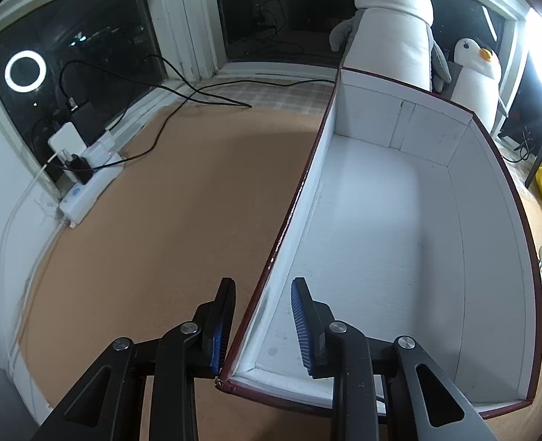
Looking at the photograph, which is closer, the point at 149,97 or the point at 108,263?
the point at 108,263

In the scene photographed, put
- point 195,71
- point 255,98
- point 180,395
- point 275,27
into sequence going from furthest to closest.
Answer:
point 275,27 → point 195,71 → point 255,98 → point 180,395

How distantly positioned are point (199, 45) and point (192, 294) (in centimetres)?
52.6

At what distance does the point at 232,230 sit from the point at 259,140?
14.5 cm

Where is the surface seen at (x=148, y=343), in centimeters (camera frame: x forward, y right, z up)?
(7.0, -4.7, -4.7)

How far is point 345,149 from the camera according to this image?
0.281 meters

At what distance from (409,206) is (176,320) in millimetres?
264

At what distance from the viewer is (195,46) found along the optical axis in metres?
0.399

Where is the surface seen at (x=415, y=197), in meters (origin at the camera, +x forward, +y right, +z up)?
(0.232, 0.172, 0.028)

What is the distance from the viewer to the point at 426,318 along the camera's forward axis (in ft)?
0.513

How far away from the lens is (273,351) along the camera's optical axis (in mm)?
155

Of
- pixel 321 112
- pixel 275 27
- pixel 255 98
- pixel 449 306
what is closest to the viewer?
pixel 449 306

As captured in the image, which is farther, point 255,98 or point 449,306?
point 255,98

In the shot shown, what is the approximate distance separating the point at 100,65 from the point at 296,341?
1.727ft

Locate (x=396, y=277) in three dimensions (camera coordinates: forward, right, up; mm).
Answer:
(182, 114, -51)

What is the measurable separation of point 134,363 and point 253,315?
1.99 inches

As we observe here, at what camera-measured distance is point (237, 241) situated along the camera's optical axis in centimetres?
21.3

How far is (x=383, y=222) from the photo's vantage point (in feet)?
0.707

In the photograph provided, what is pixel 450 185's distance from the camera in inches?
9.51

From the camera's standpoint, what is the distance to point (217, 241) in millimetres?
214

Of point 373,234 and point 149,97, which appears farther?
point 149,97

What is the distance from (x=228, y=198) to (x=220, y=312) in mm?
173

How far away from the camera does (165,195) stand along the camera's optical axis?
254 mm
